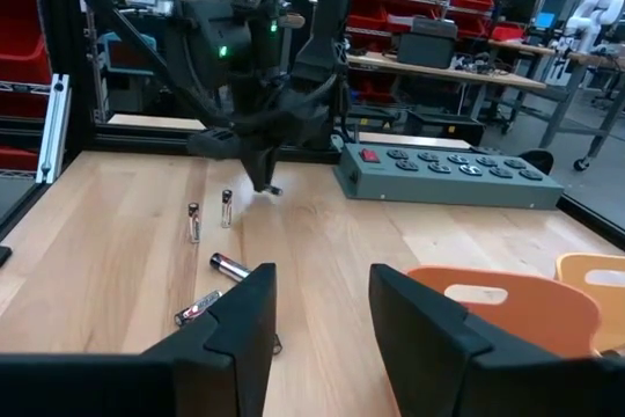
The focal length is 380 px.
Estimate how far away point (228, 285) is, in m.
0.34
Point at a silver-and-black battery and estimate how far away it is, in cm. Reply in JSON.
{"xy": [226, 219], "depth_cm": 41.4}
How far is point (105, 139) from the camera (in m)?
0.55
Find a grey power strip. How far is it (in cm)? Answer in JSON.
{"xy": [385, 173], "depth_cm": 50.9}
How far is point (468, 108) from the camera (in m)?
2.97
